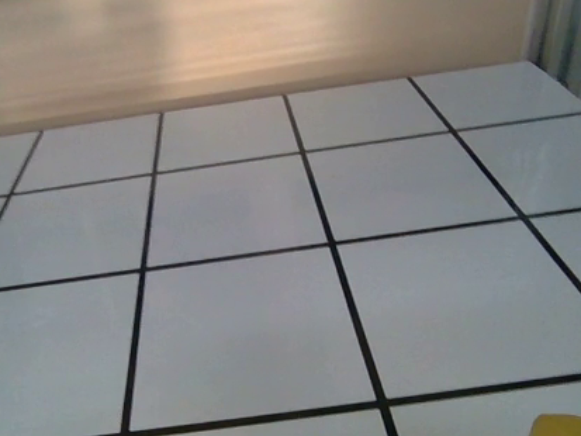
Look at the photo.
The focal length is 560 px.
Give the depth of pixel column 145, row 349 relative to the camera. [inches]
9.5in
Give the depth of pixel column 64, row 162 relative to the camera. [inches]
15.4in
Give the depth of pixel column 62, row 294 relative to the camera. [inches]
10.8in
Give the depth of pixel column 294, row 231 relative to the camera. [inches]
12.0in
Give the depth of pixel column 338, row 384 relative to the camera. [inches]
8.7in
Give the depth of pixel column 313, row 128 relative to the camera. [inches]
15.9in
